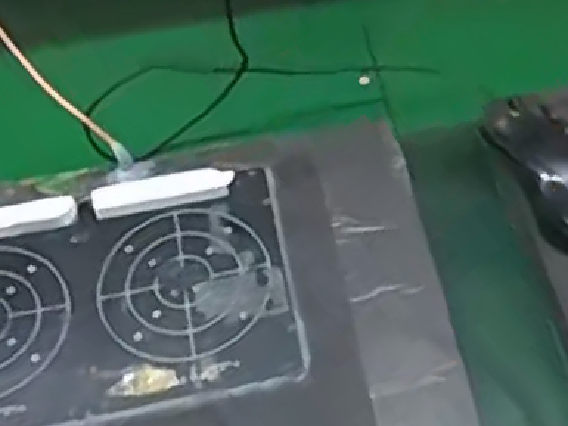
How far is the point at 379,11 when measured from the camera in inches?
25.78

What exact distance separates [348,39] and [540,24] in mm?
130

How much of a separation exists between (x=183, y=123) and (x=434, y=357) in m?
0.204

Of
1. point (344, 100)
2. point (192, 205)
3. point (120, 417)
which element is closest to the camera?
point (120, 417)

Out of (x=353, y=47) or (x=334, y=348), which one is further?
(x=353, y=47)

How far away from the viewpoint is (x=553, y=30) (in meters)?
0.617

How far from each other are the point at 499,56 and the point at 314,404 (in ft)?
0.915

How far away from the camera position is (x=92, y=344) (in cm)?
47.3

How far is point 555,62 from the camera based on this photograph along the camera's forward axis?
604 millimetres

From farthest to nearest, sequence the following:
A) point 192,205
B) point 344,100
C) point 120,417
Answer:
point 344,100 → point 192,205 → point 120,417

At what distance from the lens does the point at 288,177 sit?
20.50 inches

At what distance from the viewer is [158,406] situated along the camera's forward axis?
45.0 cm

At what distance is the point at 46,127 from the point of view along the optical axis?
59.0 cm

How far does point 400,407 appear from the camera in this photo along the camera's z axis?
0.440 metres

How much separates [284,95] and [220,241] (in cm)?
15.1

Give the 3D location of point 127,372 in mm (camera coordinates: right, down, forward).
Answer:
(-77, 79, 462)

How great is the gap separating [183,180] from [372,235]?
11.0 cm

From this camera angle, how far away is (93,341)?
473 millimetres

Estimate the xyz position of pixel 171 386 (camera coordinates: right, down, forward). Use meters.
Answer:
(-0.055, 0.085, 0.455)

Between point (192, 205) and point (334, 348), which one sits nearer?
point (334, 348)

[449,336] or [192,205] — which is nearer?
[449,336]

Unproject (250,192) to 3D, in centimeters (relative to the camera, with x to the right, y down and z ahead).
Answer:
(-1.8, -1.1, 51.3)

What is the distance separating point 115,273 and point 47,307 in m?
0.038
